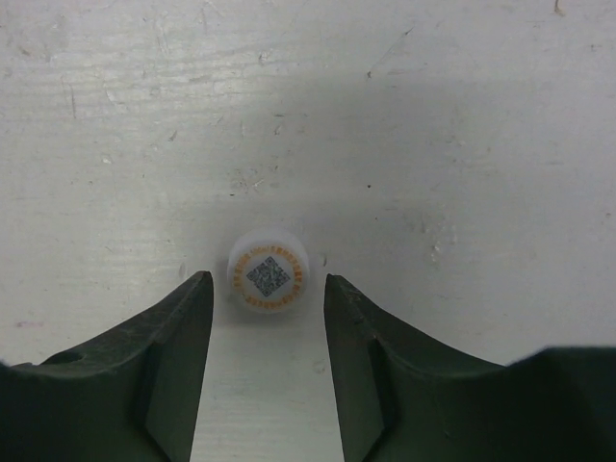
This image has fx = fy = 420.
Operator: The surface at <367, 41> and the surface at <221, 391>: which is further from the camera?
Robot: surface at <221, 391>
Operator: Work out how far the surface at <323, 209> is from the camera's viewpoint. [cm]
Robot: 15.6
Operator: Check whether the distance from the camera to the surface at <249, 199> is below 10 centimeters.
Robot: no
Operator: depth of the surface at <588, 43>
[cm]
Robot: 14.9
